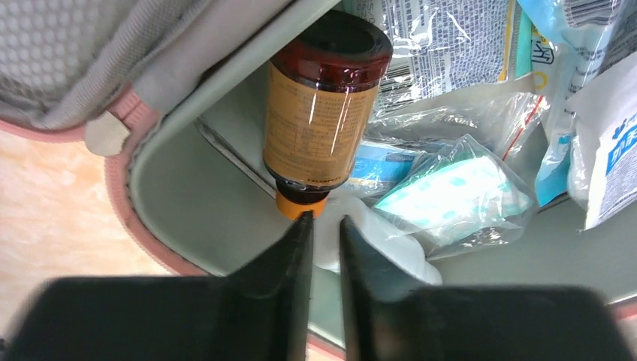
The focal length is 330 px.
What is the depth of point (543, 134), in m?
0.17
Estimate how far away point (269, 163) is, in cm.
14.5
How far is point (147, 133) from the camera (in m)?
0.09
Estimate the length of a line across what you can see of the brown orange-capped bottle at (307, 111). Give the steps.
Physical span ≈ 3.9 cm
Endpoints: (268, 98), (362, 131)
Span in pixels = √((362 − 268)² + (131 − 98)²) = 100 px
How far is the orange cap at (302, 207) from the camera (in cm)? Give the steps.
Physical span ≈ 2.4 cm
Endpoints: (277, 204), (322, 210)
Span in pixels = √((322 − 277)² + (210 − 204)²) = 45 px
Distance = focal length × physical span / span in pixels = 330 × 2.4 / 45 = 17.6 cm
